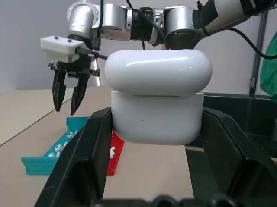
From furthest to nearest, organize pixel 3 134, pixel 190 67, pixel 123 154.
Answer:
pixel 3 134 → pixel 123 154 → pixel 190 67

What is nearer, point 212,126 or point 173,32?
point 212,126

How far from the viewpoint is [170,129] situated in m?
0.090

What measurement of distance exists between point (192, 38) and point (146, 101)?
11.16 inches

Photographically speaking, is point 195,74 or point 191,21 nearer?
point 195,74

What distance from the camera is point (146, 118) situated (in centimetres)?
9.1

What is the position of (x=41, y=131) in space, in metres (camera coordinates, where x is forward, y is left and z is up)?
(0.399, 0.230, -0.063)

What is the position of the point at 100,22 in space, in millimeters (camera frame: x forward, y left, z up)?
(298, 68, 145)

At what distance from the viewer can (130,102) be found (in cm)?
9.0

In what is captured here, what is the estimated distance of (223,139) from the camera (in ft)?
0.225

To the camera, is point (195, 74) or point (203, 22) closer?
point (195, 74)

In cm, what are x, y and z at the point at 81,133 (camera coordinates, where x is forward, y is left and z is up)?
(7.1, 2.4, -1.2)

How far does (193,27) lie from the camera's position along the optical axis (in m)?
0.311

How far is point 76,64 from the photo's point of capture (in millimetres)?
289

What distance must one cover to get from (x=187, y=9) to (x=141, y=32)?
0.094m

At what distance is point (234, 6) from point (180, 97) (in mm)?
270

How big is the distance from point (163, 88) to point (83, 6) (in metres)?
0.289

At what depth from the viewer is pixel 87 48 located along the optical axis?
0.282 metres

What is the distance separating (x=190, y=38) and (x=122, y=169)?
10.42 inches

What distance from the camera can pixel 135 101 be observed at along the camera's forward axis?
90mm

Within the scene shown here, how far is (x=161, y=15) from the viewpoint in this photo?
1.046 feet

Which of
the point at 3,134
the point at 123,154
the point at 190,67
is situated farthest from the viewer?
the point at 3,134

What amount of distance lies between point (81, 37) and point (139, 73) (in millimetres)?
260
